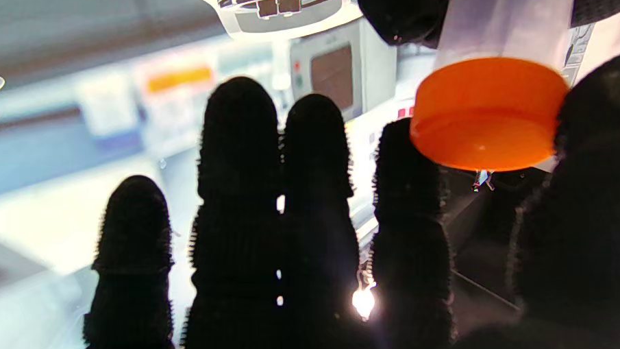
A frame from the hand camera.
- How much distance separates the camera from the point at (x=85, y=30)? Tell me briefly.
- Roughly 52.5 cm from the viewpoint.
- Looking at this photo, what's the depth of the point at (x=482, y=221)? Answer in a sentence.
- It's about 345.8 cm away.
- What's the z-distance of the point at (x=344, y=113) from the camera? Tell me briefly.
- 105.8 cm, roughly.
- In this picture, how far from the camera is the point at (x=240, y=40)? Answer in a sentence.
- The point at (x=240, y=40) sits about 71.2 cm away.
